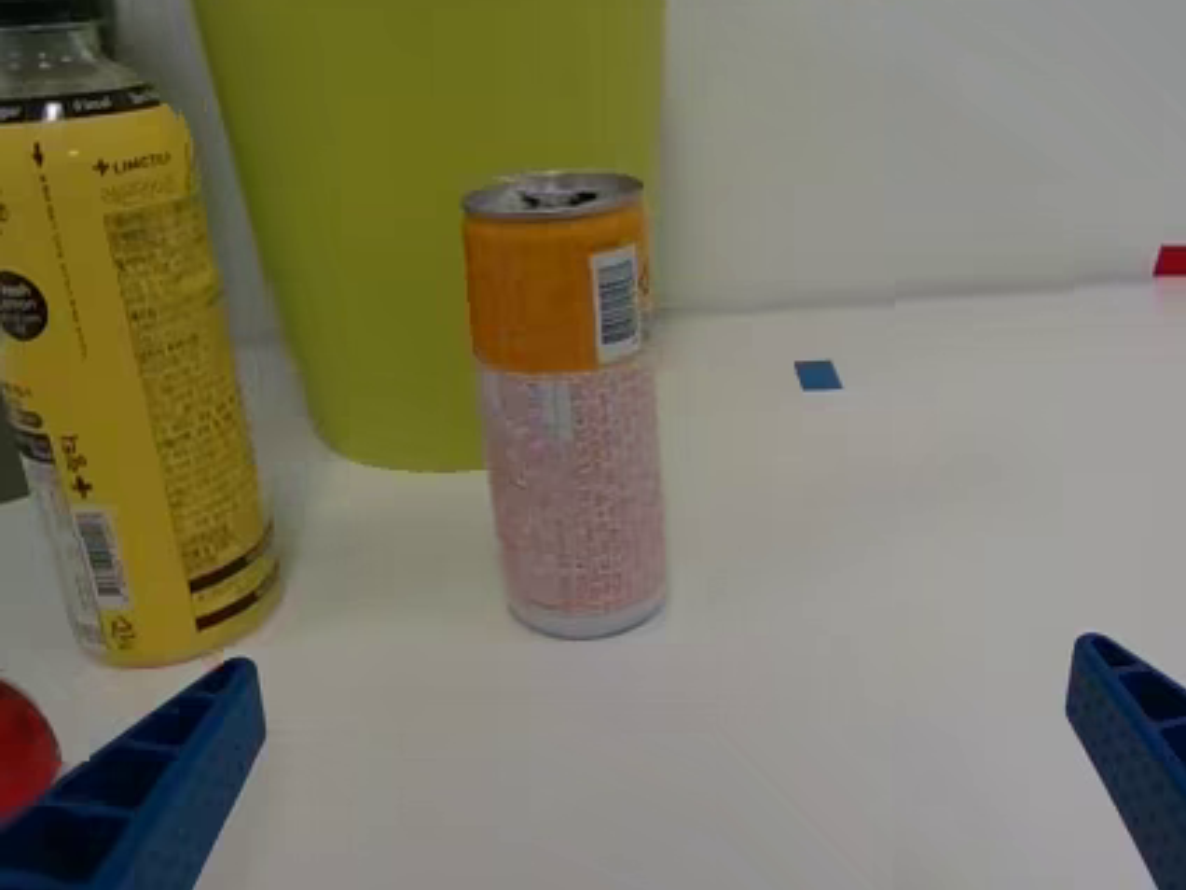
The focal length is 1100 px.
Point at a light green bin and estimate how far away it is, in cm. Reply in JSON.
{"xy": [429, 132], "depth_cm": 38.8}
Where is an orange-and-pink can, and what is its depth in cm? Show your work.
Pixel: (566, 398)
Endpoints: (481, 411), (654, 400)
Apparent span = √((654 − 481)² + (411 − 400)²) = 173 px
Real span ≈ 4.9 cm
Depth = focal length × real span ÷ apparent span = 1100 × 4.9 ÷ 173 = 31.2 cm
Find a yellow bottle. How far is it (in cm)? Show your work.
Pixel: (116, 390)
Endpoints: (47, 33), (179, 660)
Apparent span = √((179 − 47)² + (660 − 33)²) = 641 px
Real span ≈ 18.2 cm
Depth = focal length × real span ÷ apparent span = 1100 × 18.2 ÷ 641 = 31.2 cm
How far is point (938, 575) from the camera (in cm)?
35.8
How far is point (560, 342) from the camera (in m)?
0.295
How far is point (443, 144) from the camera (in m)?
0.391
